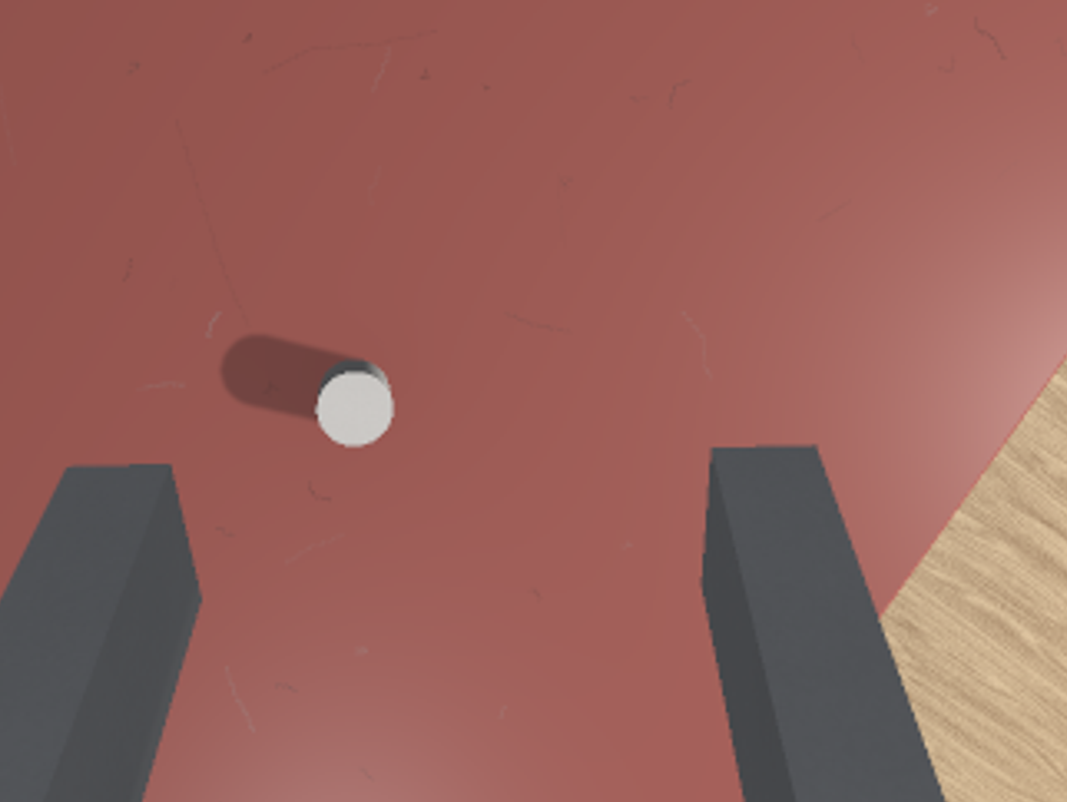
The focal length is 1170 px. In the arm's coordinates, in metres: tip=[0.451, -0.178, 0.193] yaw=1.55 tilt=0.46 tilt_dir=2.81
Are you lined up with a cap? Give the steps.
Cap: at (356, 402)
Spot straight below the gripper: (394, 343)
Offset right in the image ≈ -0.010 m
Offset up in the image ≈ -0.010 m
Image right, in the arm's axes = (cos(yaw), sin(yaw)) = (cos(1.55), sin(1.55)) = (0.021, 1.000)
Image up, in the arm's axes = (-sin(yaw), cos(yaw)) = (-1.000, 0.021)
Move = offset right × image right + offset up × image up = -0.010 × (0.021, 1.000) + (-0.010) × (-1.000, 0.021) = (0.010, -0.010) m
New position = tip + move = (0.451, -0.178) + (0.010, -0.010) = (0.461, -0.188) m
Length of the move = √(0.010² + (-0.010)²) = 0.014 m
Lined up (within 0.02 m)? 0.014 < 0.02, so yes
